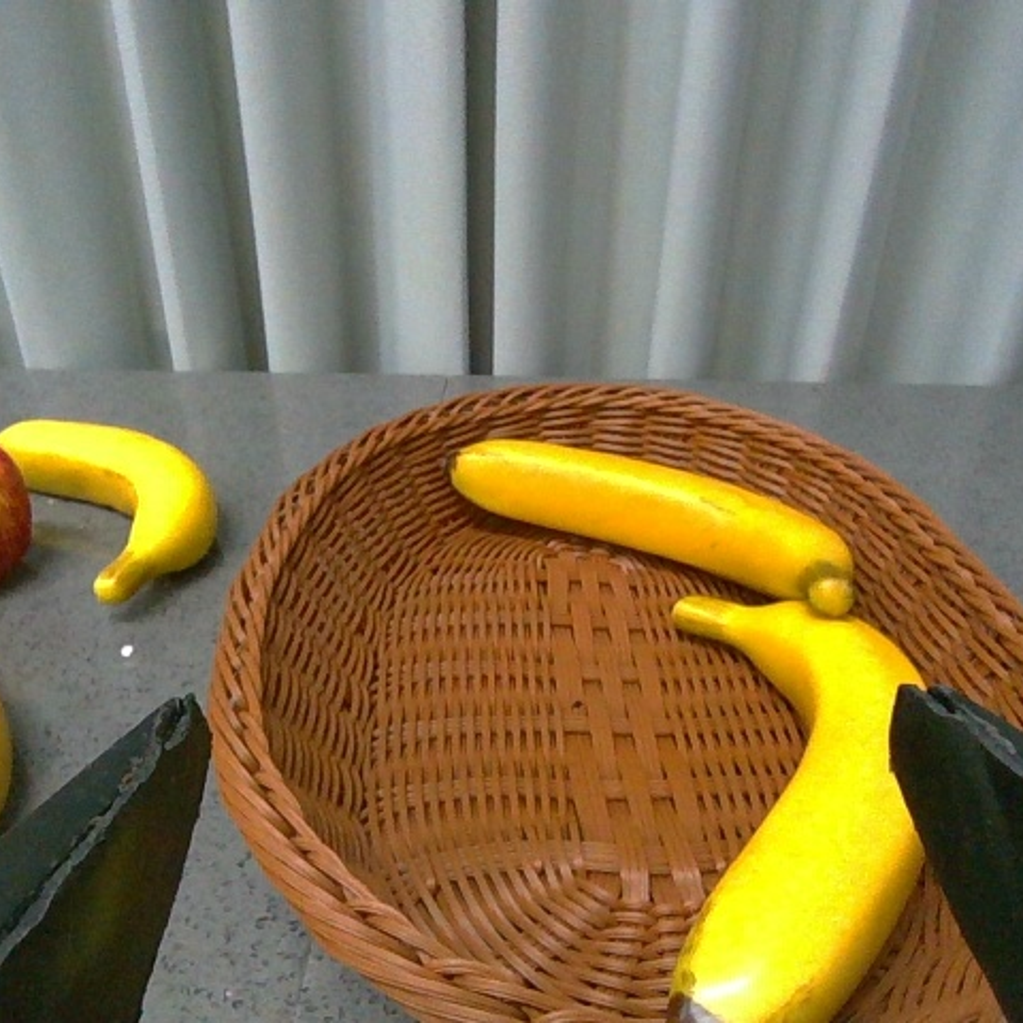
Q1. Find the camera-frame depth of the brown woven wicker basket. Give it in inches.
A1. About 11.2 in.

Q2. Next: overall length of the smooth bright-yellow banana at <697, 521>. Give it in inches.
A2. That's around 7.0 in.

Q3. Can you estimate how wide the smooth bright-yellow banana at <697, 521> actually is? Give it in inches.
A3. 1.5 in or so.

